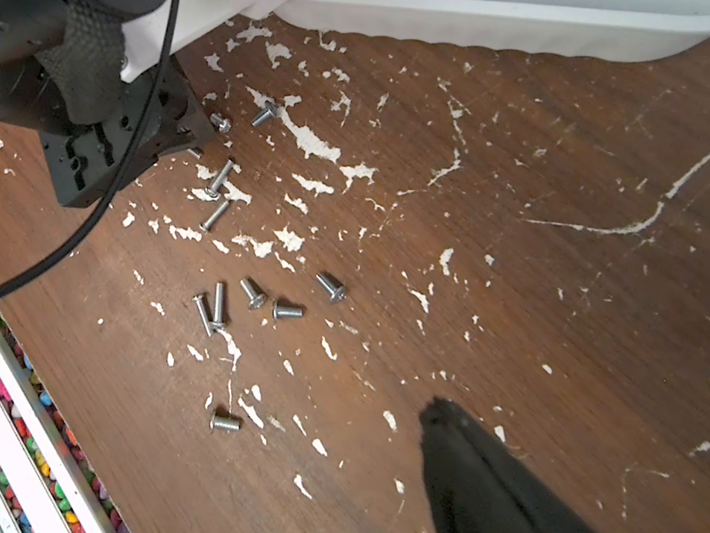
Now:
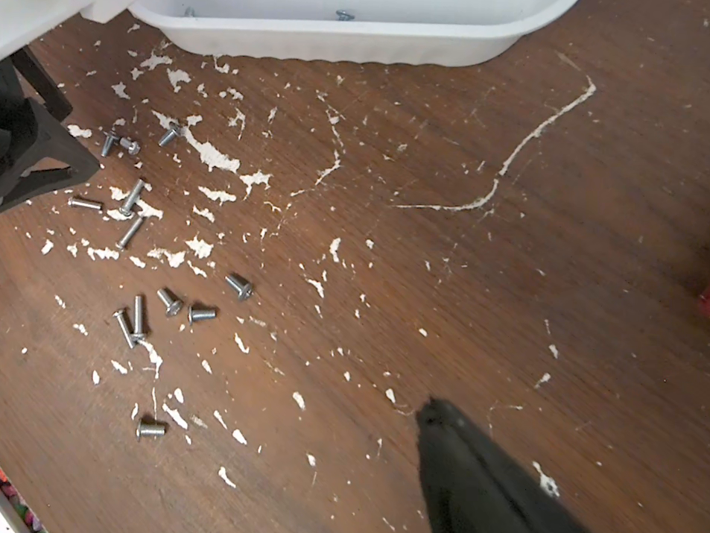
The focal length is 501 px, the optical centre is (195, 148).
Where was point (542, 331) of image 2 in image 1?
[706, 391]
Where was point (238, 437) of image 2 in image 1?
[317, 446]
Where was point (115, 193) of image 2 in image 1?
[201, 171]
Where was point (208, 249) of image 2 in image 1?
[299, 242]
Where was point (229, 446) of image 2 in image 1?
[308, 454]
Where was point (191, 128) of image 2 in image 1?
[288, 109]
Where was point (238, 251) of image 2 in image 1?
[332, 249]
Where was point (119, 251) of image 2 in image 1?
[202, 233]
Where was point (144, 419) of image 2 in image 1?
[218, 410]
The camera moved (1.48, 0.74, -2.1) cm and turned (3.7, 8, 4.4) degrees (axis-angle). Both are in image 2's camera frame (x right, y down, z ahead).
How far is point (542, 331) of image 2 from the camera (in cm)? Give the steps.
Match in image 1: (706, 391)
Lens distortion: small, but non-square pixels can throw off triangulation
Depth ≈ 25.2 cm
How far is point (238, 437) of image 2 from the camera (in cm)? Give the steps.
Match in image 1: (317, 446)
Lens distortion: small, but non-square pixels can throw off triangulation
Depth ≈ 27.5 cm
